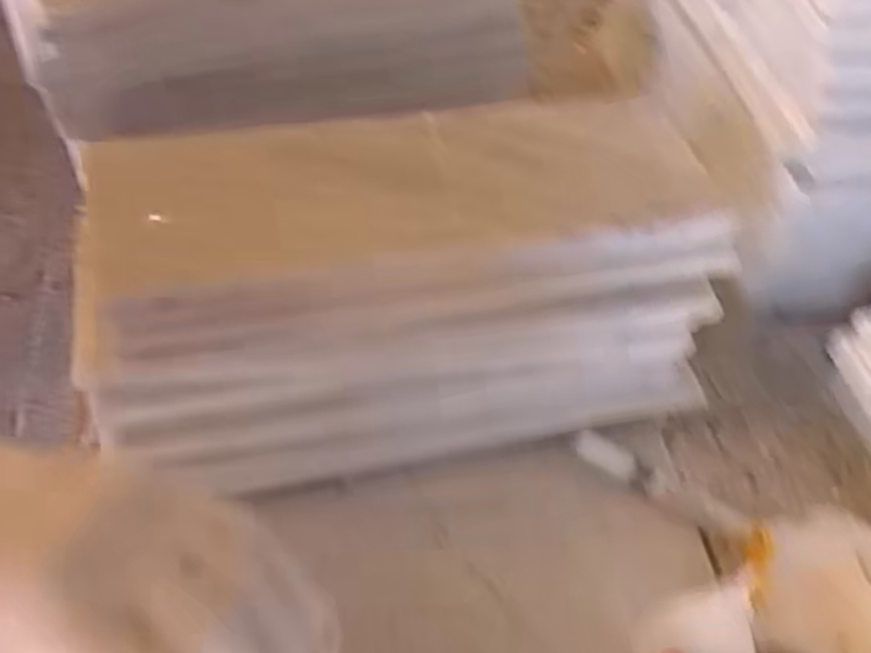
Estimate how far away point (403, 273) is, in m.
0.438
